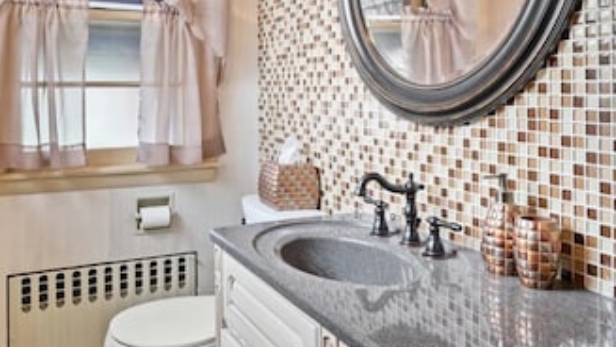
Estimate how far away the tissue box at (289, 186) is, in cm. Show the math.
Opposite edges: (257, 185), (320, 185)
Physical size ≈ 22.7 cm
Size in the image = 320 - 257 = 63 px
Focal length ≈ 550 px
Depth = focal length * physical size / size in the image = 550 * 22.7 / 63 = 198.2 cm
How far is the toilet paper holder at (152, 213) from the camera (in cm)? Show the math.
Opposite edges: (135, 213), (174, 213)
Physical size ≈ 16.1 cm
Size in the image = 174 - 135 = 39 px
Depth = focal length * physical size / size in the image = 550 * 16.1 / 39 = 227.1 cm
